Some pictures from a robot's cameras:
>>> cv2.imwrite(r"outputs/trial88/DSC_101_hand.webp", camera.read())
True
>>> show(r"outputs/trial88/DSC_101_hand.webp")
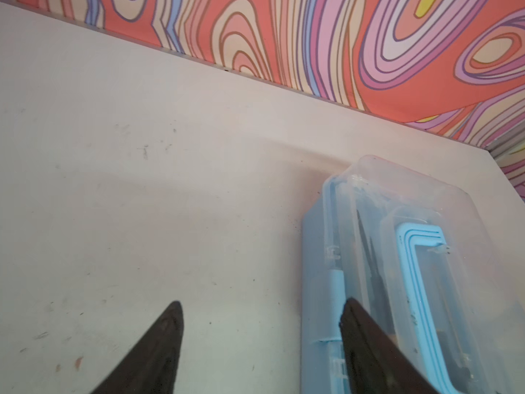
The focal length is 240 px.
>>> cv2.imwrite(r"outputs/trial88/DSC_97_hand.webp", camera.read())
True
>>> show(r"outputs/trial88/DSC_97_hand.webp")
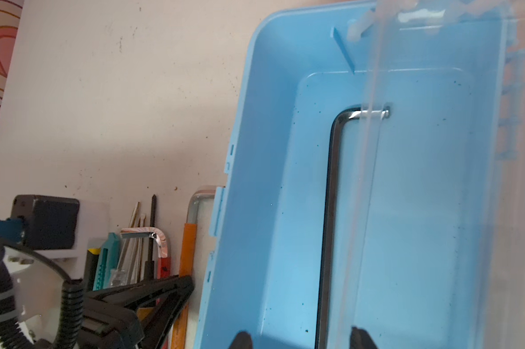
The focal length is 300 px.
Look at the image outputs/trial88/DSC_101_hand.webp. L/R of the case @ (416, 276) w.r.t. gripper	right
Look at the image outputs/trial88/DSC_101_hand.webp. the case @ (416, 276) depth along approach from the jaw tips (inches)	2.8
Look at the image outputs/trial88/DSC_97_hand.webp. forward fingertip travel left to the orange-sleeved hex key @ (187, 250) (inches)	6.7
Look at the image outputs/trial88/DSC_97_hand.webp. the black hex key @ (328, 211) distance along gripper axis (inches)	5.4
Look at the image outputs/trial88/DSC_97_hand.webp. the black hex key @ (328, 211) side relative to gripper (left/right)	right
